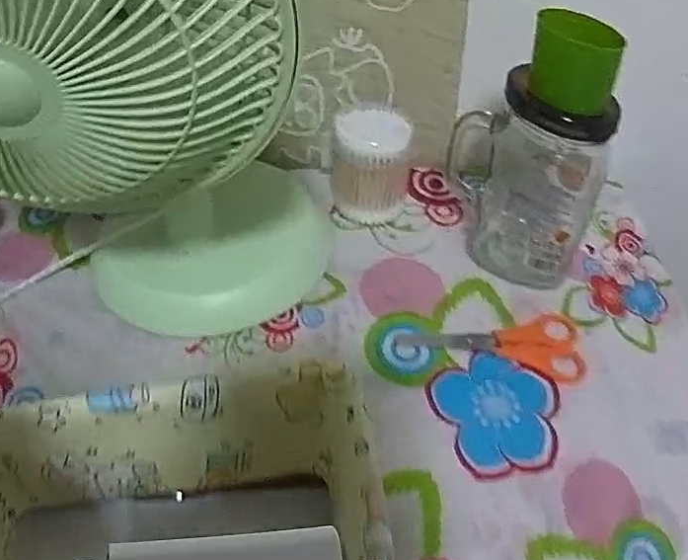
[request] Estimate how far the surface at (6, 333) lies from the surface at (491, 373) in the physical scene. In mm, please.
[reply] 330 millimeters.
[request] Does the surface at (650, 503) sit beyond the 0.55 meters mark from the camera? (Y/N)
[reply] N.
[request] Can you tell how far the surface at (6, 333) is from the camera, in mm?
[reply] 381 millimeters.
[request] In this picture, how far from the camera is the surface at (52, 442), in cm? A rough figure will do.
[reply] 24 centimeters.
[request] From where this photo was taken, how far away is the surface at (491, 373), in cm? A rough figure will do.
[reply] 37 centimeters.
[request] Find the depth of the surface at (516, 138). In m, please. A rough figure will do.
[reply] 0.35 meters.
